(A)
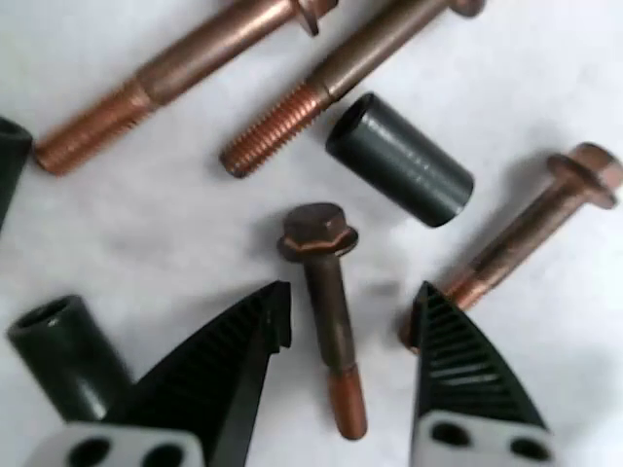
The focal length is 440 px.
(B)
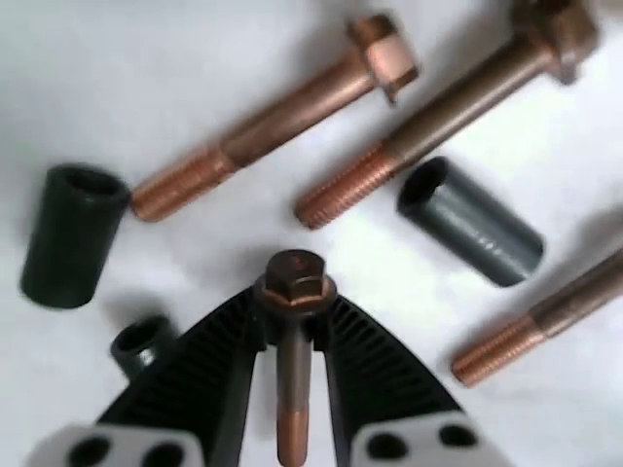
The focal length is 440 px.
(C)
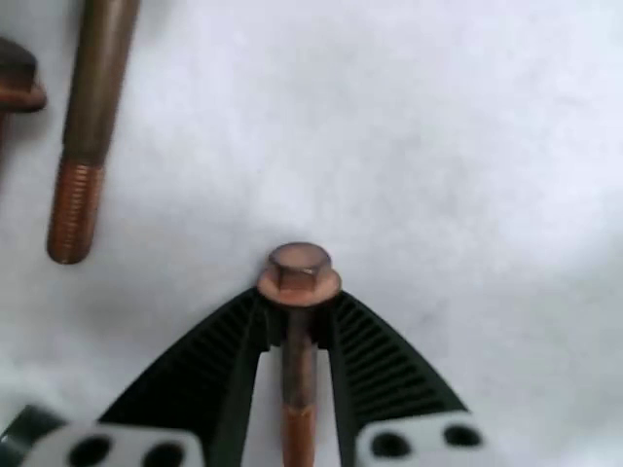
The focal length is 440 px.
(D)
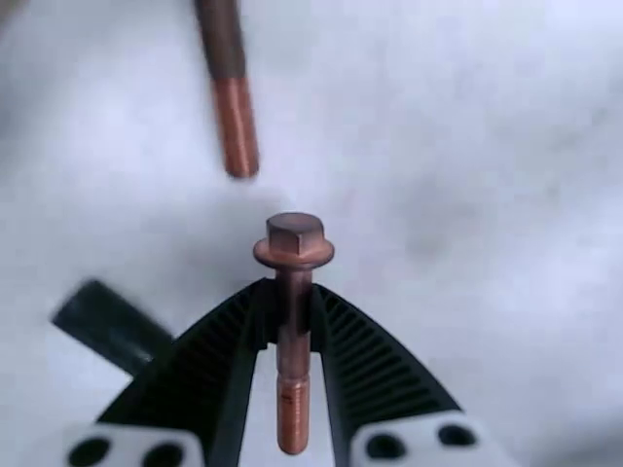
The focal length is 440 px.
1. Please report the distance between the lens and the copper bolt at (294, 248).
11.6 cm
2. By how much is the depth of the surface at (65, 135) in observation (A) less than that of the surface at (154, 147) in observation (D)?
2.3 cm
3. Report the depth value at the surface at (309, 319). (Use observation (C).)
11.1 cm
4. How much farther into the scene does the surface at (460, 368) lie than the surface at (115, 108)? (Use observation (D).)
4.5 cm
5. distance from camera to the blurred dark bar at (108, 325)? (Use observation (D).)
13.4 cm
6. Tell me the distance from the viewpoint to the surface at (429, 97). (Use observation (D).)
11.7 cm
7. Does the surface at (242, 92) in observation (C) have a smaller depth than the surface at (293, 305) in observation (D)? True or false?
true
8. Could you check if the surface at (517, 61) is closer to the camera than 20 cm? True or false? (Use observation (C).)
true
